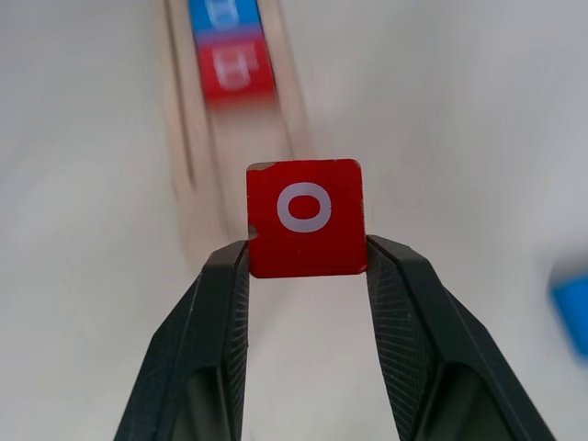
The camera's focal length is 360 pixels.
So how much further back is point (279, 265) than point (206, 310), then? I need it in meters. 0.030 m.
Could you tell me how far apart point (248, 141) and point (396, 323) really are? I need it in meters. 0.133 m.
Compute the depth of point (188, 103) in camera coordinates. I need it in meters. 0.187 m.
